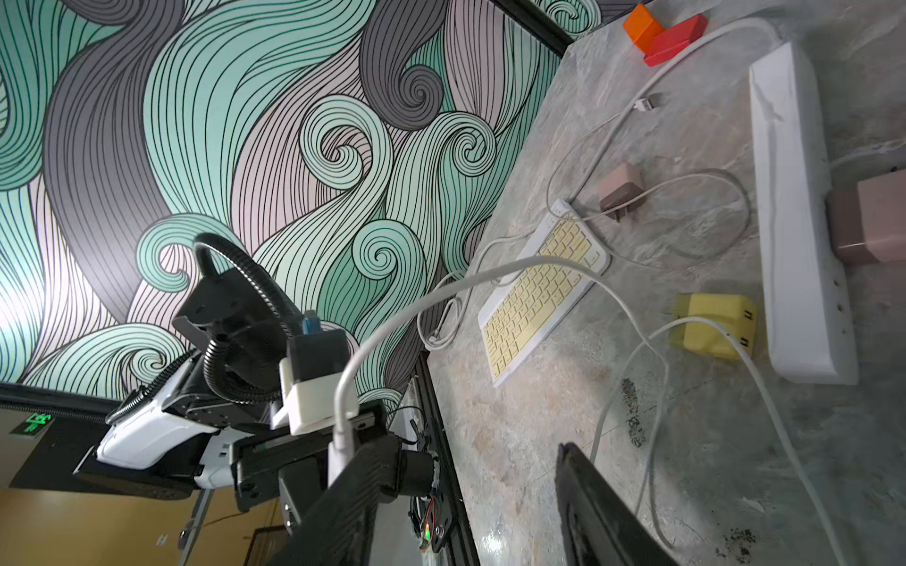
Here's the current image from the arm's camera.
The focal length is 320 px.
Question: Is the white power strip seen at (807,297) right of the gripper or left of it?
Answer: Right

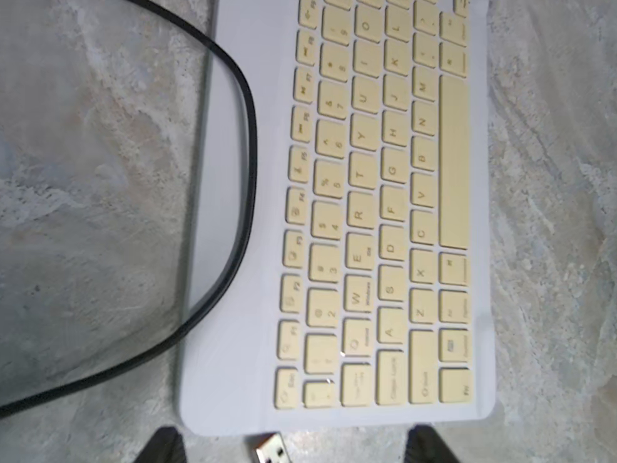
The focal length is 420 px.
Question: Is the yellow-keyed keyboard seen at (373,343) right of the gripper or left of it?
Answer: Right

